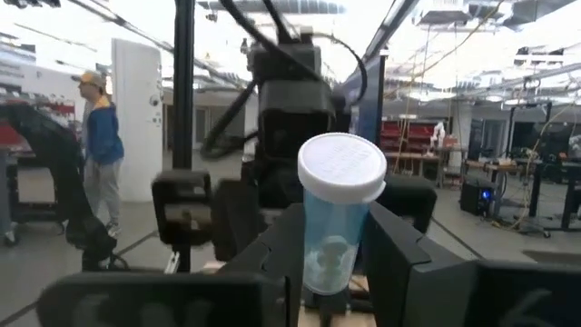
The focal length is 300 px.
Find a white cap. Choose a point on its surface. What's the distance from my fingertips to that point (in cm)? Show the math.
Where the fingertips would meet: at (321, 216), depth ≈ 10.9 cm
White cap: at (341, 160), depth ≈ 8.8 cm
Ahead = object depth - fingertip depth = 8.8 - 10.9 = -2.1 cm
Right of the fingertips ≈ 0.4 cm
Down from the fingertips ≈ -2.0 cm
Total distance = √(ahead² + right² + down²) = √((-2.1)² + 0.4² + (-2.0)²) = 2.9 cm
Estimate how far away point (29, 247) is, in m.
2.74
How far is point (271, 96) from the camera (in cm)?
19.1
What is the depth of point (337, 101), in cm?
19.8
